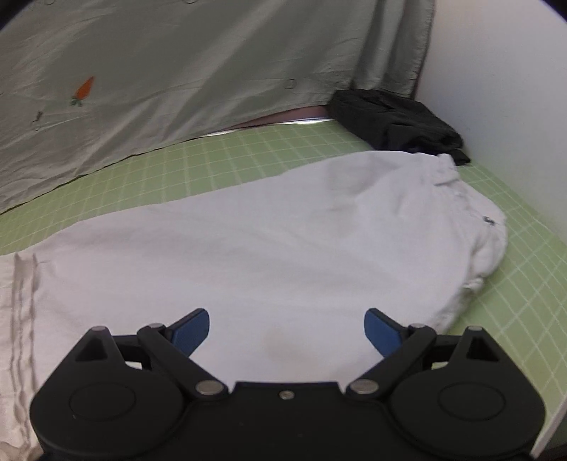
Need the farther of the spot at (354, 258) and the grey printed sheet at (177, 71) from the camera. the grey printed sheet at (177, 71)
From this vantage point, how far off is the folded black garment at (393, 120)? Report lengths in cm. 42.1 cm
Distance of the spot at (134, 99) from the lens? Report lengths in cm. 40.2 cm
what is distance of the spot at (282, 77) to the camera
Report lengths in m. 0.483 m
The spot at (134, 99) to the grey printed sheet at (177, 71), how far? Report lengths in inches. 4.0 in
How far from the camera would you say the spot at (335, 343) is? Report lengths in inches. 7.4 in
